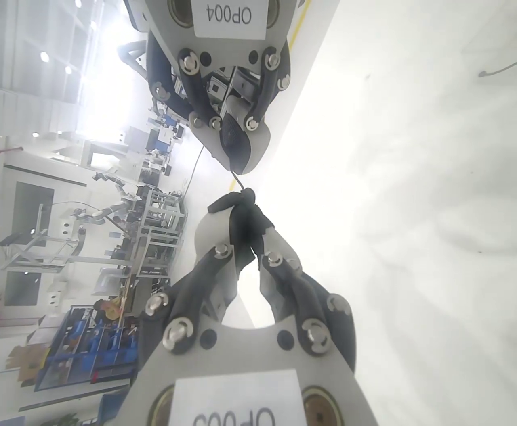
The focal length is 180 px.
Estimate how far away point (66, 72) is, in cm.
455.7
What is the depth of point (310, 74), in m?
0.45
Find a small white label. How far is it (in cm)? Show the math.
Position in the image: (216, 18)
Opposite edges: (193, 19), (266, 19)
Span in pixels = 266 - 193 = 73 px
Actual span: about 3.4 cm
Distance = focal length * actual span / span in pixels = 180 * 3.4 / 73 = 8.4 cm
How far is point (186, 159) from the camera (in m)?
5.22
